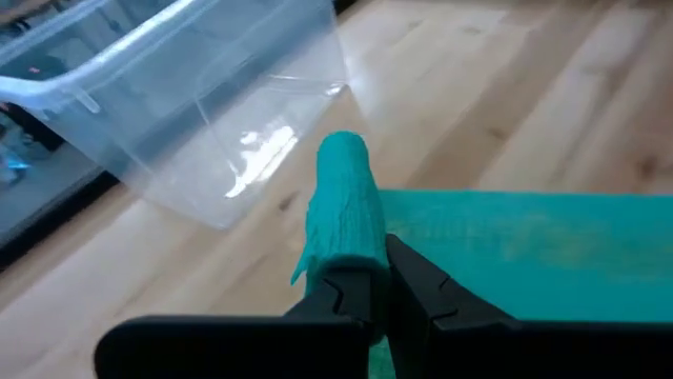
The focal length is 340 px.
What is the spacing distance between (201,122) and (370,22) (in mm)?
314

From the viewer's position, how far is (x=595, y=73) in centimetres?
27.2

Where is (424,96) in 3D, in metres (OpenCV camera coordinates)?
(0.080, -0.089, 0.317)

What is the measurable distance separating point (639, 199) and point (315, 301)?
223 mm

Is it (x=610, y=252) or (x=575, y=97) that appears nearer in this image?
(x=610, y=252)

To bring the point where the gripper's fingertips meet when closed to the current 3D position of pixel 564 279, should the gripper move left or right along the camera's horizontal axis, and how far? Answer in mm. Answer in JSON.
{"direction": "right", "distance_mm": 108}

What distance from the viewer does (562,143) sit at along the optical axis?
0.778 ft

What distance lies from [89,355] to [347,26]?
0.447m

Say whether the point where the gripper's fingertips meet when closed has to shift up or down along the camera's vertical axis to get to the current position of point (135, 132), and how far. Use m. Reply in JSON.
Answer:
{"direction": "up", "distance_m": 0.054}

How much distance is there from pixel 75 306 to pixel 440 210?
29.5cm

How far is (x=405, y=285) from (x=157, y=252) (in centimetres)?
27.3

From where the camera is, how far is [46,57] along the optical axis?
27.7cm

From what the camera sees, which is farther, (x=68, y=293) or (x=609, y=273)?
(x=68, y=293)

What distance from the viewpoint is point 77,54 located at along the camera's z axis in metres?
0.293

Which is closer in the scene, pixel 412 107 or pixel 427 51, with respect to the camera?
pixel 412 107

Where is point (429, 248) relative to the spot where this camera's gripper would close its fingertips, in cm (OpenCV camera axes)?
(4.6, 1.6, 10.0)

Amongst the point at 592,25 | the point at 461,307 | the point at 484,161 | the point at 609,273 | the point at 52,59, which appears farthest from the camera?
the point at 592,25

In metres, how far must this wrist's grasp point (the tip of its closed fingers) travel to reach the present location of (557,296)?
0.124

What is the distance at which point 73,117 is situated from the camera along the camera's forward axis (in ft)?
0.606

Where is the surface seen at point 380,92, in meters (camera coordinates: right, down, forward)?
(0.041, -0.100, 0.341)

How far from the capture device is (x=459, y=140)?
0.268m

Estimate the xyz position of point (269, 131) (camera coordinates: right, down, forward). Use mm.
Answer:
(-59, -52, 291)

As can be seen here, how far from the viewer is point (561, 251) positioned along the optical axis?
187mm

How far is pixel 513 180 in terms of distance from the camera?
0.230 m

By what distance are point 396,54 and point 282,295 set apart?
28.9 centimetres

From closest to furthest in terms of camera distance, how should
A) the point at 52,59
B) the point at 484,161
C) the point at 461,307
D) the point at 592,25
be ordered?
the point at 461,307
the point at 484,161
the point at 52,59
the point at 592,25

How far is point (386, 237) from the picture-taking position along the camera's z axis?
4.03 inches
